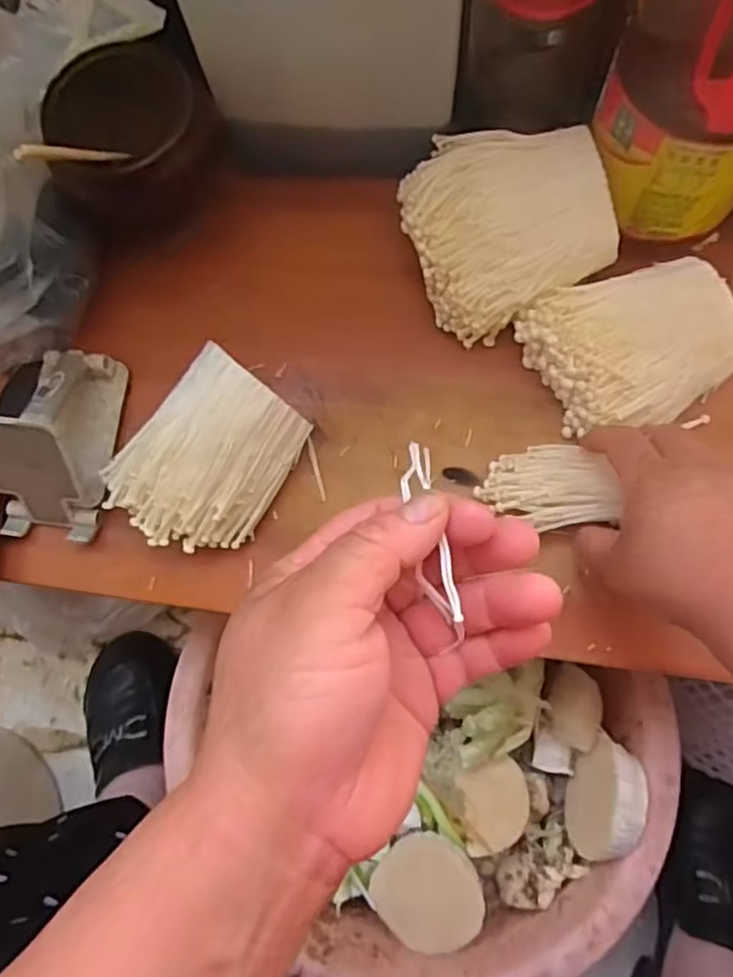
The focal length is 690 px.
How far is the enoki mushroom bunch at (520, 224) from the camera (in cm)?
46.5
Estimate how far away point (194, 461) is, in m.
0.417
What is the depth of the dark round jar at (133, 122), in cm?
46.3
